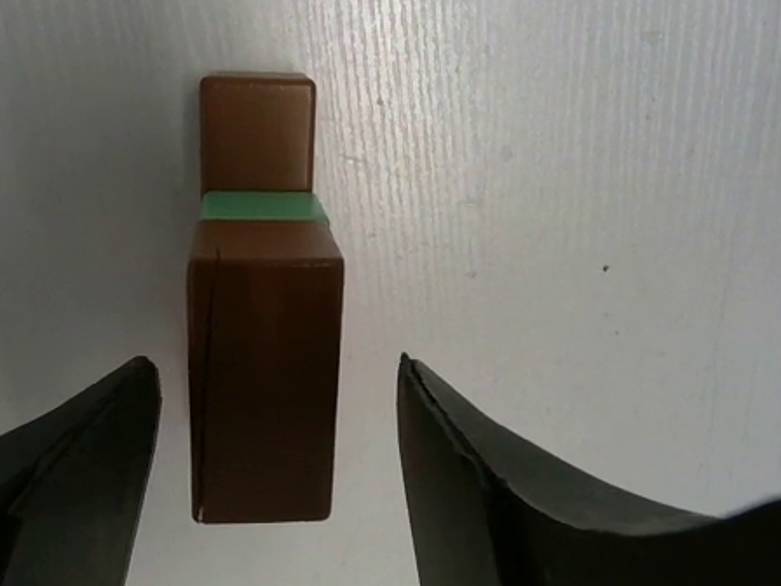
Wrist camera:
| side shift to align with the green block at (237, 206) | Left: 1.0 centimetres. |
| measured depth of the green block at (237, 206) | 16.4 centimetres. |
